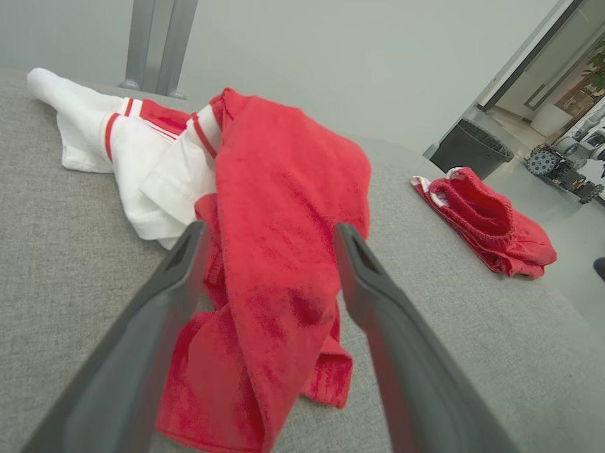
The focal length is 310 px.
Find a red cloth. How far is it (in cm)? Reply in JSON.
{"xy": [506, 239], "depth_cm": 32.3}
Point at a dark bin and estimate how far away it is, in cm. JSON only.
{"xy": [472, 150], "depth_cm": 112.2}
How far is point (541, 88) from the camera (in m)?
3.429
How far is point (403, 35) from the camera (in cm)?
70.7
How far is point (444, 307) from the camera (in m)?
0.261
